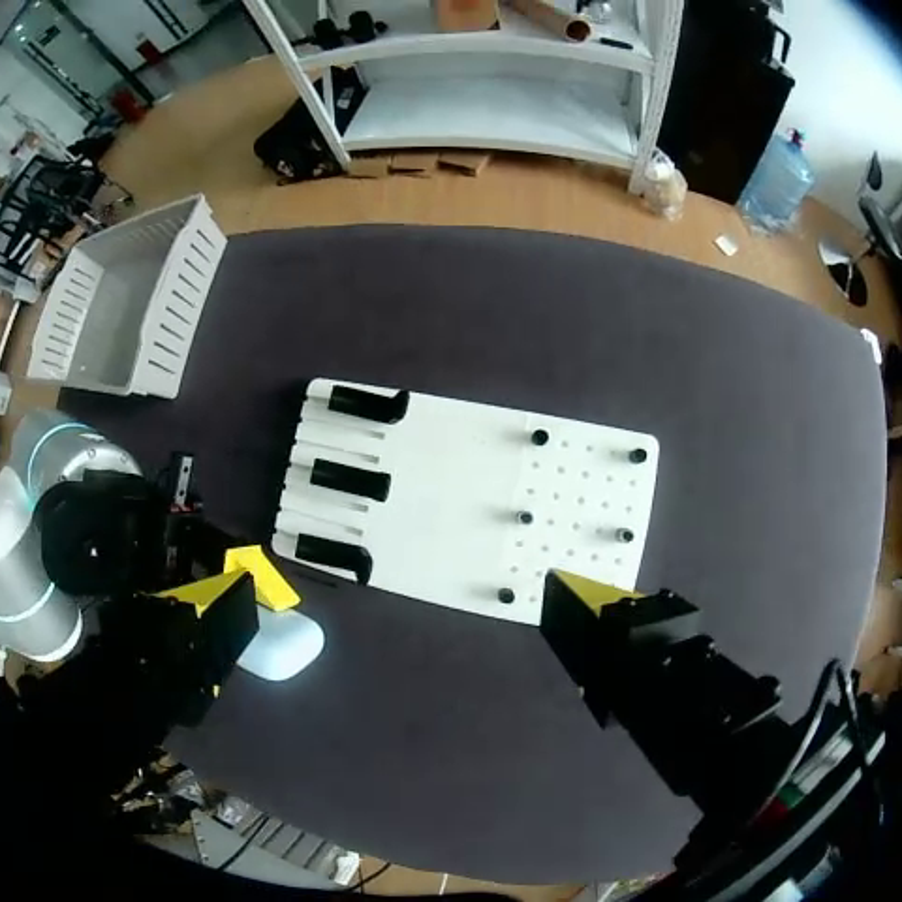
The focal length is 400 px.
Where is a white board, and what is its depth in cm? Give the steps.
Location: (448, 544)
Opposite edges: (447, 605), (484, 405)
Apparent size = √((484 − 447)² + (605 − 405)²) = 203 px
Physical size ≈ 15.7 cm
Depth = focal length × physical size / apparent size = 400 × 15.7 / 203 = 30.9 cm
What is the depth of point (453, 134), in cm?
109.3
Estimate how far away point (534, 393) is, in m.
0.306
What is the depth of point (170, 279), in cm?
33.6
